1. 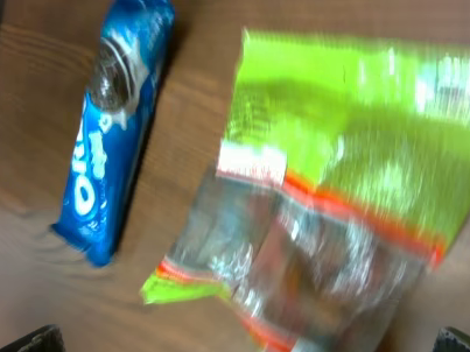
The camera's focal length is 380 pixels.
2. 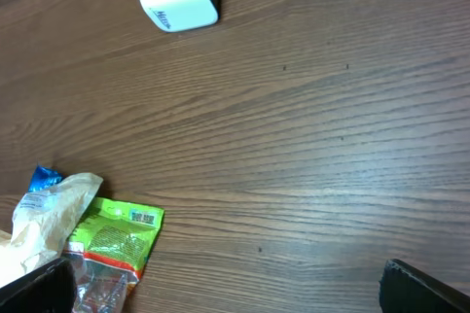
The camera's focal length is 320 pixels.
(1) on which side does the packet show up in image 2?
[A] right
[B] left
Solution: B
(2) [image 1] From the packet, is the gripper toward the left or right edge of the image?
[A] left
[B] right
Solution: A
